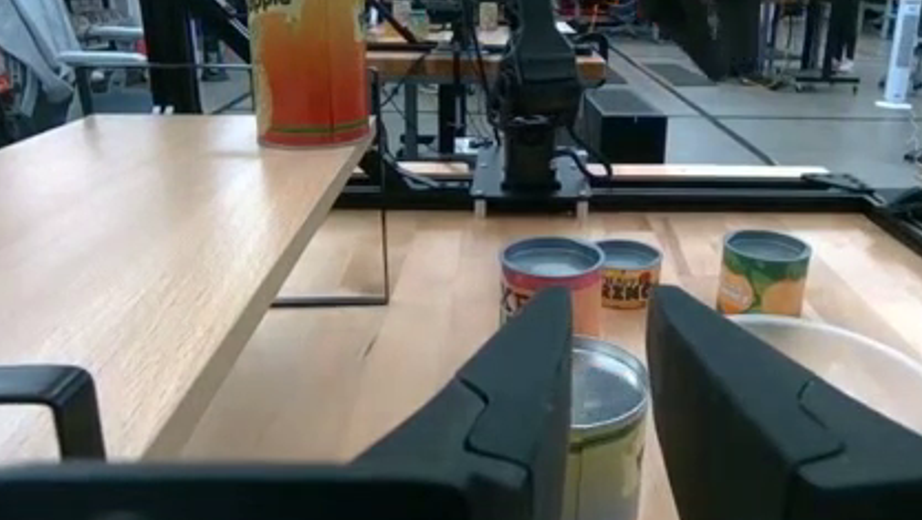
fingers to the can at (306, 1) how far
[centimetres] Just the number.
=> 37.2
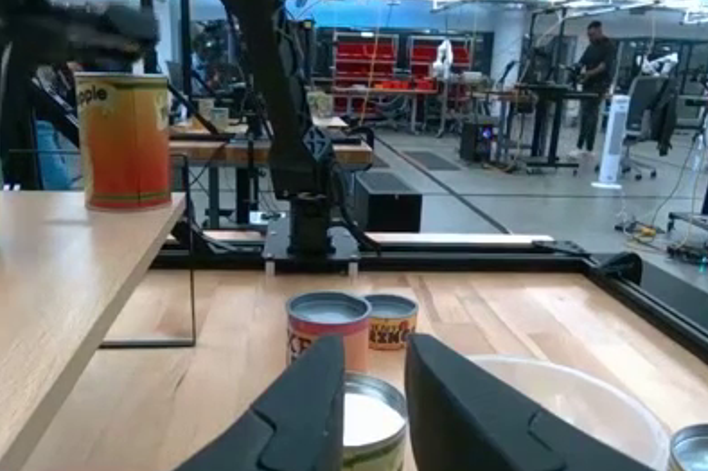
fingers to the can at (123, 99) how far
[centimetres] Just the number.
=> 37.3
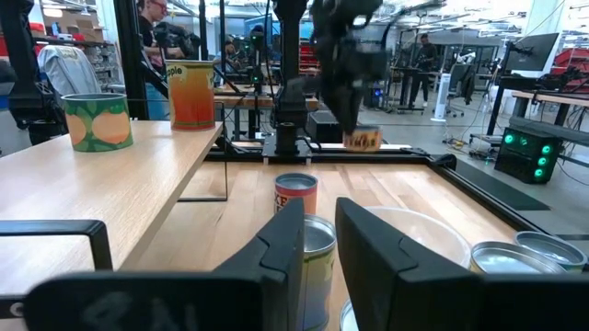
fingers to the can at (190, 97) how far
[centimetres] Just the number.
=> 37.5
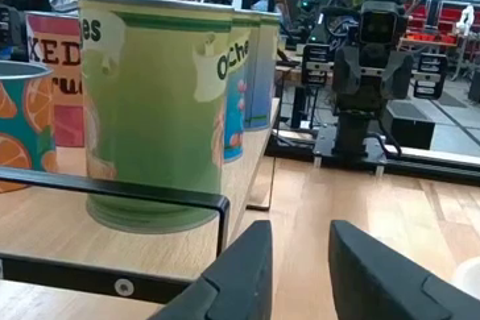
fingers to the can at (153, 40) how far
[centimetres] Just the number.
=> 10.4
